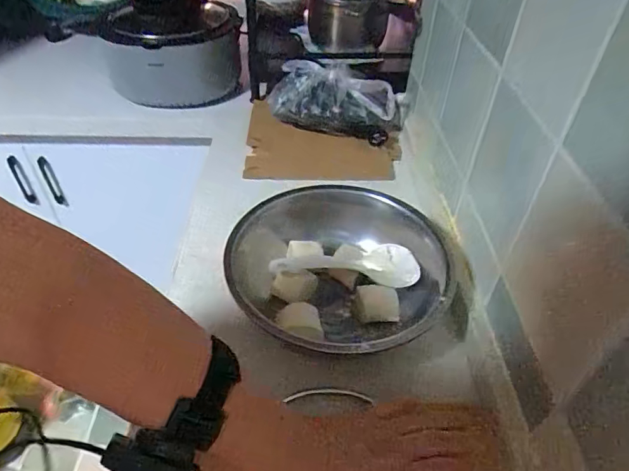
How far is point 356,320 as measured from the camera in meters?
0.543

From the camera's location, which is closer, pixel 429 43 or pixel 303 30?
pixel 429 43

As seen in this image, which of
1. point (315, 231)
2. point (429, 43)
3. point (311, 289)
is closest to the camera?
point (311, 289)

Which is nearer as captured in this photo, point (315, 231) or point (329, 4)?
point (315, 231)

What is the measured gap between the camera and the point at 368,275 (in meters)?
0.552

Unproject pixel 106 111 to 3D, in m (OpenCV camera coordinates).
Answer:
(-0.598, -0.359, 1.249)

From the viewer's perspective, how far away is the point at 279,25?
1079 millimetres

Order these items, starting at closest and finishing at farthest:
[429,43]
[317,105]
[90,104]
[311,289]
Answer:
1. [311,289]
2. [429,43]
3. [317,105]
4. [90,104]

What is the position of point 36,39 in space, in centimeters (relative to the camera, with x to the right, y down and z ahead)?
(-79.9, -56.5, 123.9)

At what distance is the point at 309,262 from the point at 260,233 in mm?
113

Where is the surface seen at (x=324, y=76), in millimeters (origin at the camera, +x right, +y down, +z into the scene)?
(18, -292, 809)

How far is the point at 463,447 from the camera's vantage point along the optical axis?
1.259 ft

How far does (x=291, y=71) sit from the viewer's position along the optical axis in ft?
2.851

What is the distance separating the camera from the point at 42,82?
128.8 centimetres

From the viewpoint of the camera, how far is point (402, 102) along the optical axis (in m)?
0.921

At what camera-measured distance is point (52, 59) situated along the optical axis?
1.244 metres

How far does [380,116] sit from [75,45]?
3.060ft

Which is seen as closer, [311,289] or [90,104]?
[311,289]

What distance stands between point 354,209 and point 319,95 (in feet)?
1.030

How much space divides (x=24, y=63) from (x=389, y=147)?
114.6 cm

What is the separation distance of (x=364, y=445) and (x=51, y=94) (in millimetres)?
1370

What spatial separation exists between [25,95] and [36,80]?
0.070m

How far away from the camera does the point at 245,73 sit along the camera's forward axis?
40.04 inches
